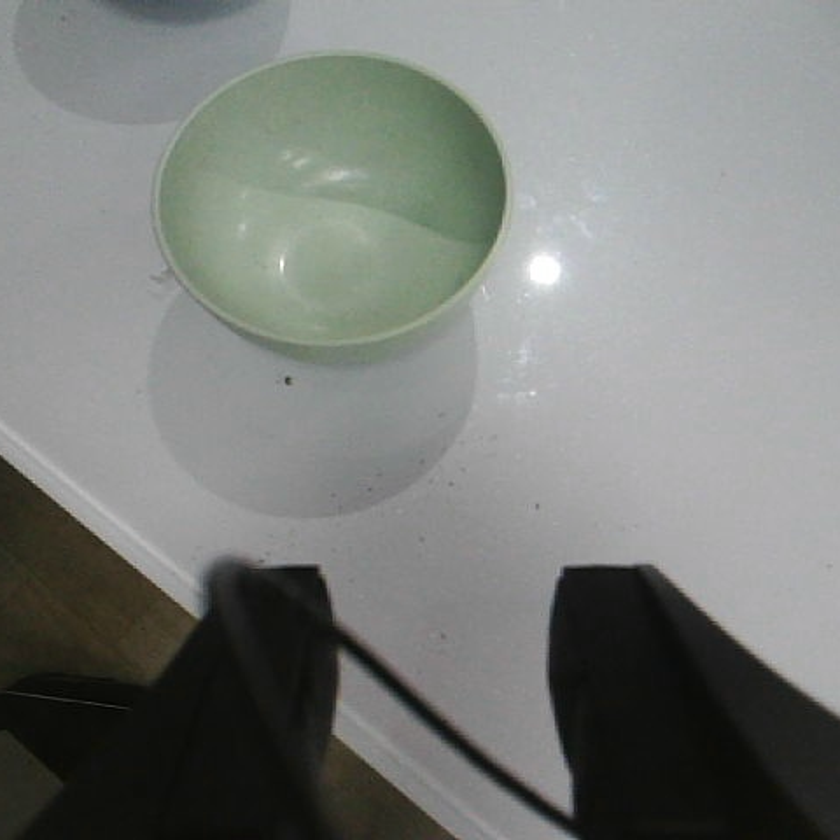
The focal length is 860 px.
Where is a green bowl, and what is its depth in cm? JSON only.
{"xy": [331, 191], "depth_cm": 37.4}
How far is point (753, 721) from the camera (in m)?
0.076
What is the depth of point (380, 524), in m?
0.332
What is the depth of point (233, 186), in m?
0.354
